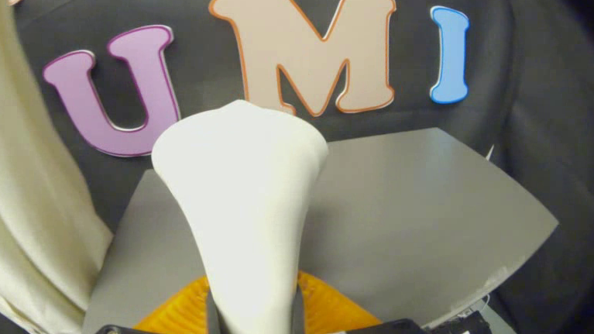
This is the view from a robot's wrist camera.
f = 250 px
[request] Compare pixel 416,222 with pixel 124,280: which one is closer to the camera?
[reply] pixel 124,280
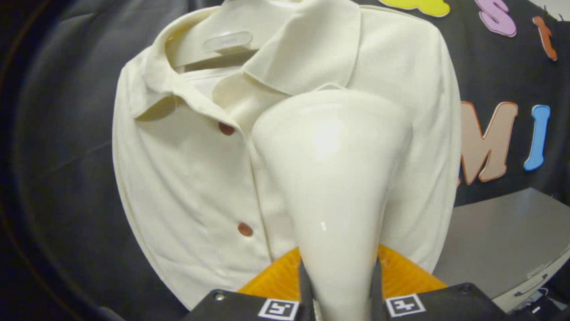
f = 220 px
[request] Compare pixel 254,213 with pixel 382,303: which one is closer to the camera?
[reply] pixel 382,303
